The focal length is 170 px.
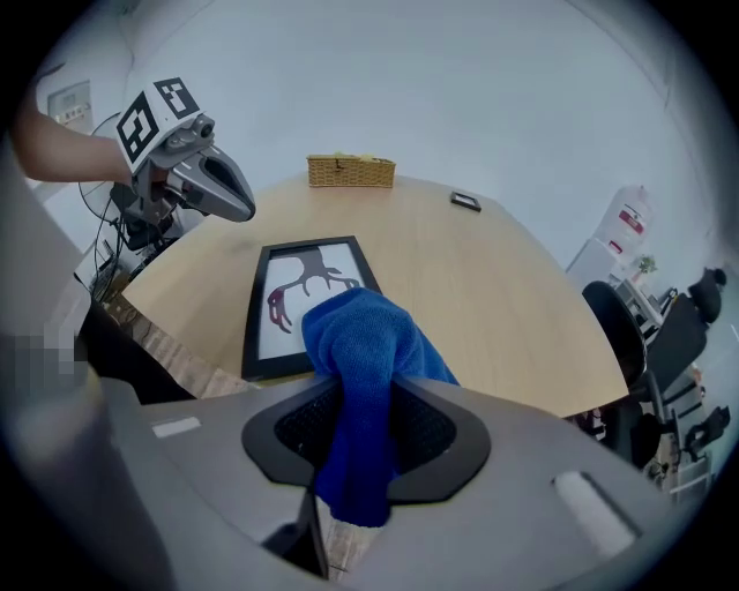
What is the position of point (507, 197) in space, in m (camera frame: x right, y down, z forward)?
(0.775, -0.518, 0.762)

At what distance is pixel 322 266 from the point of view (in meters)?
0.235

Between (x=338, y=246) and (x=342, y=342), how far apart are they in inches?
7.94

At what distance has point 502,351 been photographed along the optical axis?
0.171m

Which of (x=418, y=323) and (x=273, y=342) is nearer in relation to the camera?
(x=273, y=342)

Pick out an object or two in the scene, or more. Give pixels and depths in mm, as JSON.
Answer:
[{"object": "blue cloth", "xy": [360, 346], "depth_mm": 100}]

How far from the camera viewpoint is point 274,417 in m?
0.051

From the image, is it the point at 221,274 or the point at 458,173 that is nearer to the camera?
the point at 221,274

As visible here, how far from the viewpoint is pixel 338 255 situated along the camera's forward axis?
10.08 inches

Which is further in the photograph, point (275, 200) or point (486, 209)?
point (486, 209)

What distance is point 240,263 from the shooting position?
0.770 ft

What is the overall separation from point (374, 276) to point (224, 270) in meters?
0.231

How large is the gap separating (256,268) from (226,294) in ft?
0.181

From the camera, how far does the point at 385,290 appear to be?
0.223m

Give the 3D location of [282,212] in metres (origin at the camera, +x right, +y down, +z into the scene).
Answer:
(-0.211, -0.186, 0.374)

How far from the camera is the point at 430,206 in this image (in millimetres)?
493

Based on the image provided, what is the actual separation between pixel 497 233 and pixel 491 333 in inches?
14.89

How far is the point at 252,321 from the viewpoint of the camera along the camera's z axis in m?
0.162
